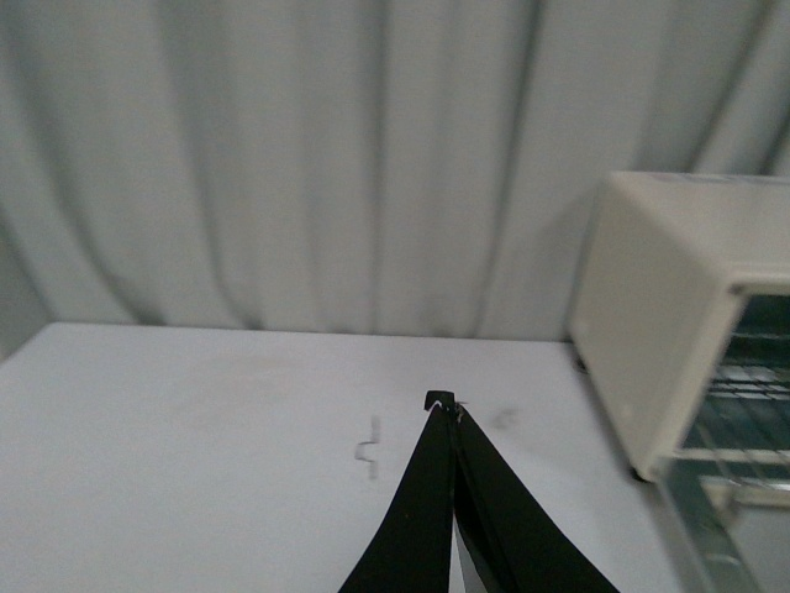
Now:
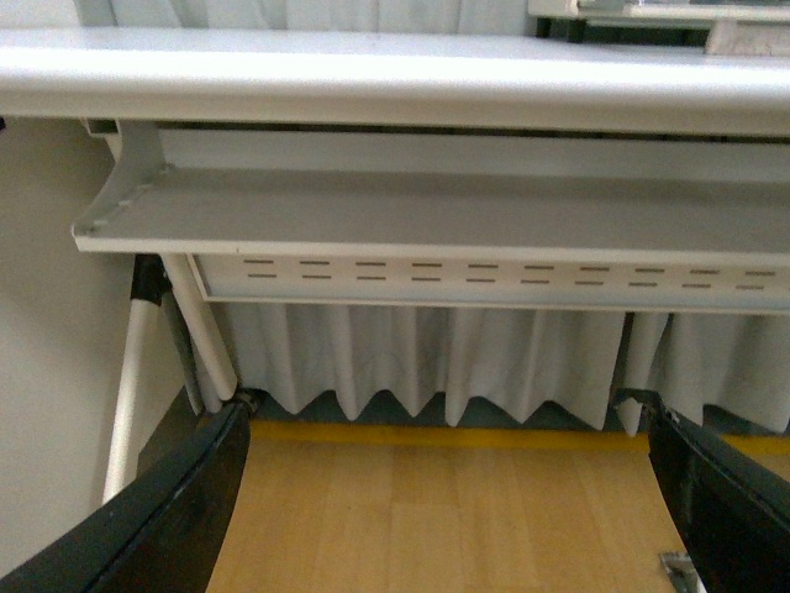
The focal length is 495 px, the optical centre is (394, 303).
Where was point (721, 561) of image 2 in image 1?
on the gripper
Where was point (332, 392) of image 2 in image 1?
hidden
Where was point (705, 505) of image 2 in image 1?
on the gripper
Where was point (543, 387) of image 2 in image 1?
hidden
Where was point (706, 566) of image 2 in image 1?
on the gripper
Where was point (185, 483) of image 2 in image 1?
on the gripper
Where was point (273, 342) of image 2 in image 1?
hidden
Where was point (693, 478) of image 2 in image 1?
on the gripper
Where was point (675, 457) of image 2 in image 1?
on the gripper
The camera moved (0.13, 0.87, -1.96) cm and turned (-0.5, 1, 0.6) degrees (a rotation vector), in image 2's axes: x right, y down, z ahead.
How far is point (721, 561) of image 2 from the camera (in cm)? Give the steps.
Same point in image 1: it moves with the camera, so can't triangulate
Depth ≈ 7.9 cm
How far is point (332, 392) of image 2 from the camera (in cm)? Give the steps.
Same point in image 1: hidden, so can't triangulate
Depth ≈ 96.6 cm
